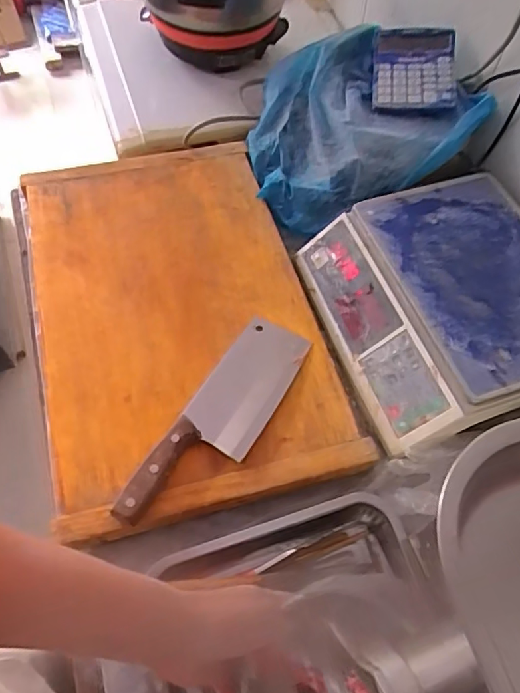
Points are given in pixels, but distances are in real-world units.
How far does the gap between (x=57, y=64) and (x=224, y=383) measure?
231.0cm

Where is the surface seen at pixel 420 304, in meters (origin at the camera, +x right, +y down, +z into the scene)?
(0.199, -0.052, 0.648)

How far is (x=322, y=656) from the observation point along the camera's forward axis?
45.1 cm

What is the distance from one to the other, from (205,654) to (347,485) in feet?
0.950

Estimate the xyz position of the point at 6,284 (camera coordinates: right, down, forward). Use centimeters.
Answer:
(-89.0, -21.9, 184.3)

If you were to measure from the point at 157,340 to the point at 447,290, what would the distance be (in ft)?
1.237

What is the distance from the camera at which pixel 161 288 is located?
73.2 centimetres

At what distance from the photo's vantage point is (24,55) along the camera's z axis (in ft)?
7.657

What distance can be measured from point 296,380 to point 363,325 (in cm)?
11.9

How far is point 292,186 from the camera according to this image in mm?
790

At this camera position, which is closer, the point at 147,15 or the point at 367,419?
the point at 367,419

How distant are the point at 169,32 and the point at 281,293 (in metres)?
0.577

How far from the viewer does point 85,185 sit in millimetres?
827

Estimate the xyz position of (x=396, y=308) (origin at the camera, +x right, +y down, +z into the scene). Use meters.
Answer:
(0.173, -0.048, 0.664)

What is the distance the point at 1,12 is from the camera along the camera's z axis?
2.258 metres

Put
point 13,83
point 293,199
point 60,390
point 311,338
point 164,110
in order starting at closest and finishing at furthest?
point 60,390 < point 311,338 < point 293,199 < point 164,110 < point 13,83

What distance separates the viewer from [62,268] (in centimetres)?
74.4

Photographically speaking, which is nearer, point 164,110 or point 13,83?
point 164,110

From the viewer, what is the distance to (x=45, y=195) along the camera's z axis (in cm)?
80.9

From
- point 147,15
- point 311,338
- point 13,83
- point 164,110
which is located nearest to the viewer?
point 311,338

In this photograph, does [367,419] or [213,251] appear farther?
[213,251]

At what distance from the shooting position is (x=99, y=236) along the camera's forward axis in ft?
2.538

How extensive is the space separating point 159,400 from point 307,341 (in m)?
0.207
